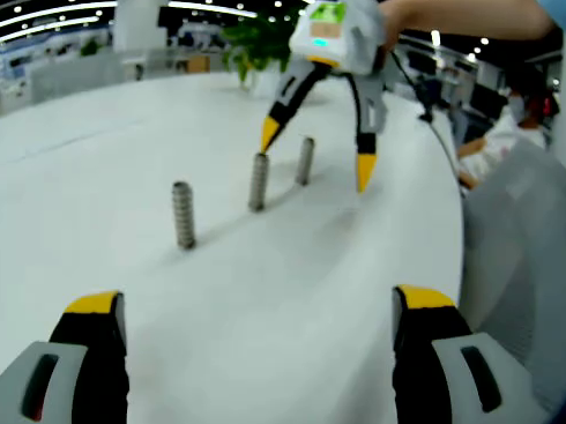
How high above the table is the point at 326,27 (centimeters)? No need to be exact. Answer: Its height is 17 centimetres.
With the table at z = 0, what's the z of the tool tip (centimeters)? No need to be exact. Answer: The drop is 4 centimetres.
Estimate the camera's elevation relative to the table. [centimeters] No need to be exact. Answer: It's 15 centimetres up.
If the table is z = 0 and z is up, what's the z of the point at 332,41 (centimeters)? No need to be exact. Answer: It's 16 centimetres up.
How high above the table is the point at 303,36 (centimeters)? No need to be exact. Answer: Its height is 16 centimetres.
